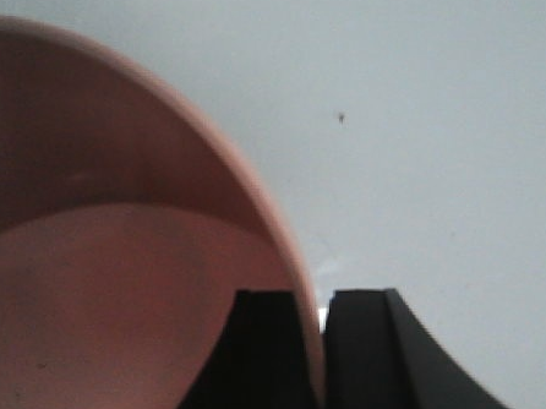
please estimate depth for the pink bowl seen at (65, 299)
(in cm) About 17.6 cm
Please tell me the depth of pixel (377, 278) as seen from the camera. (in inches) About 11.5 in
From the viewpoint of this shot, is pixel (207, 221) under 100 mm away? No
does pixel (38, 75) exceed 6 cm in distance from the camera Yes
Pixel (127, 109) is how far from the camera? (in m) About 0.160 m
